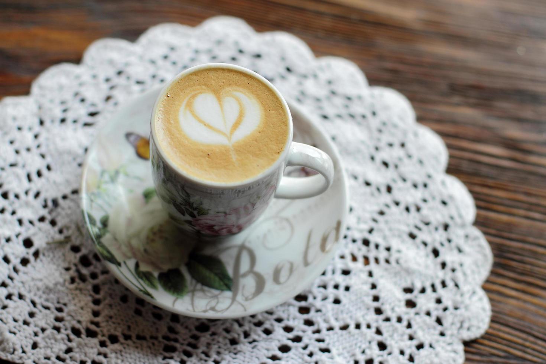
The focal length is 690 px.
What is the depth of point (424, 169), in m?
0.411
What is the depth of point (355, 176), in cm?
40.6
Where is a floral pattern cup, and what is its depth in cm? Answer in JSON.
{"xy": [238, 196], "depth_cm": 32.2}
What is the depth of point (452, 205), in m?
0.403
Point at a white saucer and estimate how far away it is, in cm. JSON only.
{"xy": [201, 263], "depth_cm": 35.9}
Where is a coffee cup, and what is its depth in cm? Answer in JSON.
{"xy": [226, 150], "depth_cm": 32.2}
